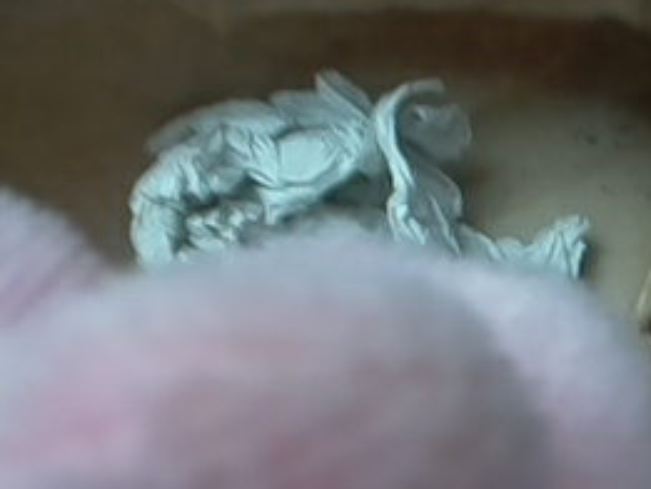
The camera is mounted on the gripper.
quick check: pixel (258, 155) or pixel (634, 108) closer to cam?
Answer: Pixel (258, 155).
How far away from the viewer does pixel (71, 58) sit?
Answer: 5.5 inches.
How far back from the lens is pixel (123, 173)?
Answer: 6.3 inches.
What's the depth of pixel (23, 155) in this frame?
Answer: 5.9 inches.
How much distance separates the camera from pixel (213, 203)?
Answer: 5.3 inches.
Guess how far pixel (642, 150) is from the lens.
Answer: 6.3 inches.
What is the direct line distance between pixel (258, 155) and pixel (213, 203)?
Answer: 0.4 inches.
